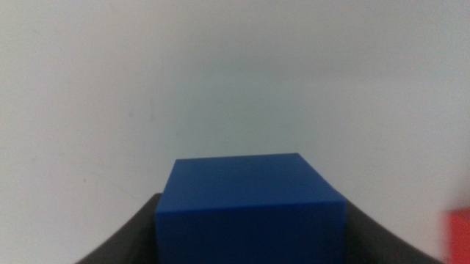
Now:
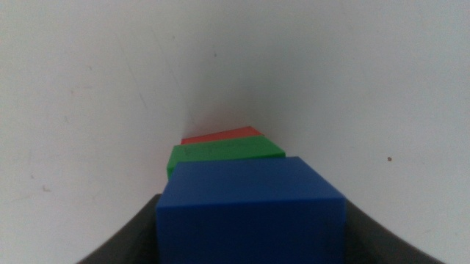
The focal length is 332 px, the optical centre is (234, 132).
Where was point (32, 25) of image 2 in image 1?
[332, 106]
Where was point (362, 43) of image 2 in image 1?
out of view
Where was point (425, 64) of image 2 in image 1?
out of view
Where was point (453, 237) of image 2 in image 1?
out of view
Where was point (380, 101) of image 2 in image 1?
out of view
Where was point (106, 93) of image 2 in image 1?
[384, 163]
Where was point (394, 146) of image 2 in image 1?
out of view
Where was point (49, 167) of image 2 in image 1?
hidden
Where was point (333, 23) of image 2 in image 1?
out of view
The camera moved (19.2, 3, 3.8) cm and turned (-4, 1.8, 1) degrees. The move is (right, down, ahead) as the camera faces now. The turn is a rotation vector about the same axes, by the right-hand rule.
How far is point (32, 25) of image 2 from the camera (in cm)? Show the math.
Same point in image 1: (332, 106)
Lens distortion: small
With the camera's turn undone = (332, 106) rotated by (4, -1.8, -1) degrees = (321, 81)
Shift in x = 321 - 32 = 289 px
Pixels from centre = 321 - 234 = 87 px
Depth = (focal length * move right - pixels from centre * move ahead) / shift = (332 * 19.2 - 87 * 3.8) / 289 = (6374.4 - 330.6) / 289 = 6043.8 / 289 = 20.9 cm
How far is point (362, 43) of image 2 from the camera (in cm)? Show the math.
Same point in image 1: out of view, so can't triangulate
Depth by eye ~ 23.9 cm
